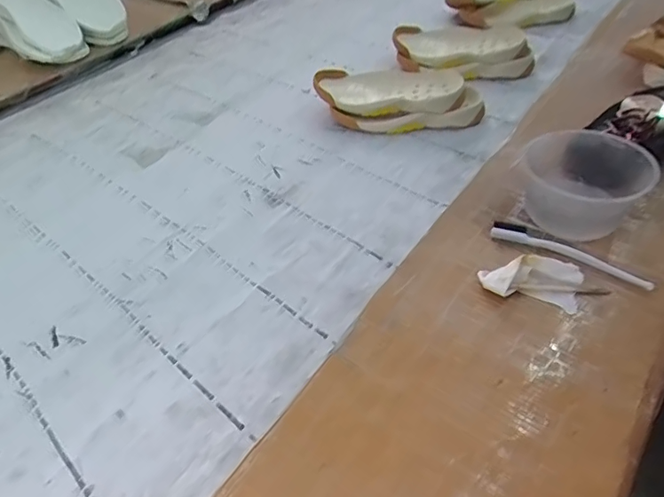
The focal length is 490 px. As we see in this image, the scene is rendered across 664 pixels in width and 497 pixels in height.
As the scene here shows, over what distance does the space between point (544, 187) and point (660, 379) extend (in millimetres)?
213

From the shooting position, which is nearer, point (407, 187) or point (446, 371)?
point (446, 371)

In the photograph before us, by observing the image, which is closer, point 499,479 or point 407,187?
point 499,479

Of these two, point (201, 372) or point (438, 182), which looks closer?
point (201, 372)

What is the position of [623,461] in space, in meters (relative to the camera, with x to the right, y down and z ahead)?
(0.237, 0.173, 0.402)

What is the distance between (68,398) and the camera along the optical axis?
50.7 cm

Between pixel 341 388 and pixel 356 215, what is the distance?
284 mm

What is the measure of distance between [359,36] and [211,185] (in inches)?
23.43

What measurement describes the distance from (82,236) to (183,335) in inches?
9.72

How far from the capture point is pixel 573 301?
1.683 ft

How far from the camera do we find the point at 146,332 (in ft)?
1.833

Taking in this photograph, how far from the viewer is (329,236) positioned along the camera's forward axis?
652 millimetres

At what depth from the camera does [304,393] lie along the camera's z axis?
0.452 m

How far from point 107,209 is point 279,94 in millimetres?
401

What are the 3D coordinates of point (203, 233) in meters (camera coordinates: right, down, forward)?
(-0.173, -0.020, 0.669)

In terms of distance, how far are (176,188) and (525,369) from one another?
0.544m

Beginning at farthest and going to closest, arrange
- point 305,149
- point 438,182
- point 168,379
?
point 305,149 > point 438,182 > point 168,379

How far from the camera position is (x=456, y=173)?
29.36 inches

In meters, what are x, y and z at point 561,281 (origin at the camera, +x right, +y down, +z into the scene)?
(0.242, 0.035, 0.522)

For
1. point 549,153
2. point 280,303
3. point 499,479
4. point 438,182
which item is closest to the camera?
point 499,479

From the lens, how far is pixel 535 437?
41.4 centimetres

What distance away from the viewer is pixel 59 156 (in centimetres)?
82.5

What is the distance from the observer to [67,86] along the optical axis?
1028mm
